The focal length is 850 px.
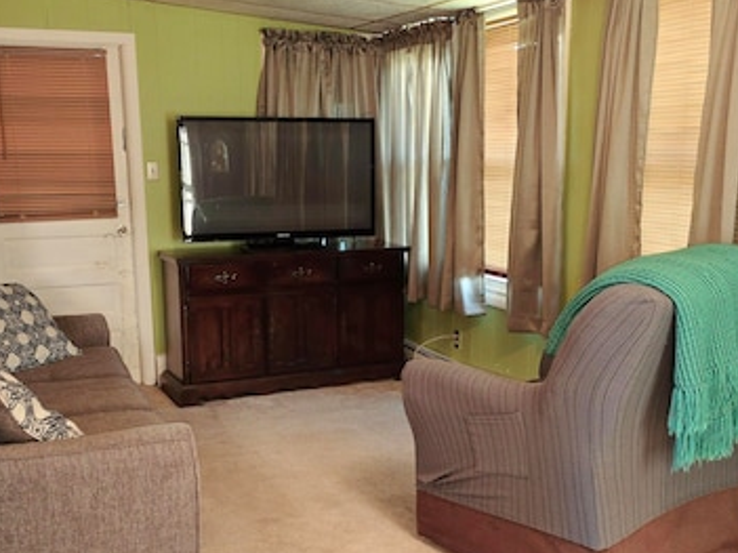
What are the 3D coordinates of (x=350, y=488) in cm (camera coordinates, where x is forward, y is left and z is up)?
(352, 8, -89)

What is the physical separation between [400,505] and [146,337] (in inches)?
92.0

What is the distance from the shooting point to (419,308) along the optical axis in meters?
5.50

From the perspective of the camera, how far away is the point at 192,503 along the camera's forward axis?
236 centimetres

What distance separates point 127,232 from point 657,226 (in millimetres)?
2955

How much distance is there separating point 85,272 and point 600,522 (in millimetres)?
3478

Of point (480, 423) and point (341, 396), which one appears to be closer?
point (480, 423)

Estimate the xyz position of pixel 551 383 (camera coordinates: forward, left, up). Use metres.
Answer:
(2.43, -0.52, -0.31)

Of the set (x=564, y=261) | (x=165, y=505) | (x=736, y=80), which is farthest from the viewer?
(x=564, y=261)

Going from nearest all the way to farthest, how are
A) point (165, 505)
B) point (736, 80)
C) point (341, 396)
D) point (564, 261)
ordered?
point (165, 505), point (736, 80), point (564, 261), point (341, 396)

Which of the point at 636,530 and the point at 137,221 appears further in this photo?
the point at 137,221

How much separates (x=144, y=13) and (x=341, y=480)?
2911 mm

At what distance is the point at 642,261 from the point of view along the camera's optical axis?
2493 millimetres

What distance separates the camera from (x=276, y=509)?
10.8ft

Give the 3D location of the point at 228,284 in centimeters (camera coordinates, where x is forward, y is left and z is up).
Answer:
(465, 77, -5)

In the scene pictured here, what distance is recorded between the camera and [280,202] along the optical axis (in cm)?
496

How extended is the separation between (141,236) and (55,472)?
288 cm

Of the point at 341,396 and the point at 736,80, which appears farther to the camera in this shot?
the point at 341,396

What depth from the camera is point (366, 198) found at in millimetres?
5179

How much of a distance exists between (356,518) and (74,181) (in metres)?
2.70

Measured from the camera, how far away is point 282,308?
15.8ft

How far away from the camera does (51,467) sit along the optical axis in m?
2.22

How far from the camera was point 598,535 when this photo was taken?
2.40m
